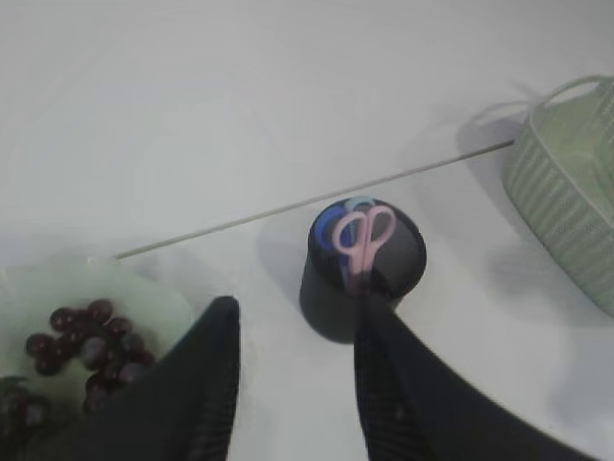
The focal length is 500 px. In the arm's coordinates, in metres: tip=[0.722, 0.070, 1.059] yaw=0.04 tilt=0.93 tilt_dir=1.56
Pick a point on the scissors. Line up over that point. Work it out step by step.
Scissors: pixel (362, 252)
Where the gripper would land: (261, 456)
Offset right in the image ≈ 0.065 m
Offset up in the image ≈ 0.125 m
Image right, in the arm's axes = (cos(yaw), sin(yaw)) = (cos(0.04), sin(0.04)) = (0.999, 0.040)
Image up, in the arm's axes = (-sin(yaw), cos(yaw)) = (-0.040, 0.999)
Move = offset right × image right + offset up × image up = 0.065 × (0.999, 0.040) + 0.125 × (-0.040, 0.999) = (0.060, 0.127) m
Target = tip + move = (0.722, 0.070) + (0.060, 0.127) = (0.782, 0.197) m
Distance to move = √(0.060² + 0.127²) = 0.140 m
Lined up before moving (within 0.02 m)? 0.140 ≥ 0.02, so no
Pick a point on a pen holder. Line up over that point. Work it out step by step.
Pen holder: pixel (401, 262)
Where the gripper would land: (261, 456)
Offset right in the image ≈ 0.092 m
Offset up in the image ≈ 0.119 m
Image right, in the arm's axes = (cos(yaw), sin(yaw)) = (cos(0.04), sin(0.04)) = (0.999, 0.040)
Image up, in the arm's axes = (-sin(yaw), cos(yaw)) = (-0.040, 0.999)
Move = offset right × image right + offset up × image up = 0.092 × (0.999, 0.040) + 0.119 × (-0.040, 0.999) = (0.087, 0.123) m
Target = tip + move = (0.722, 0.070) + (0.087, 0.123) = (0.809, 0.193) m
Distance to move = √(0.087² + 0.123²) = 0.151 m
Lined up before moving (within 0.02 m)? 0.151 ≥ 0.02, so no
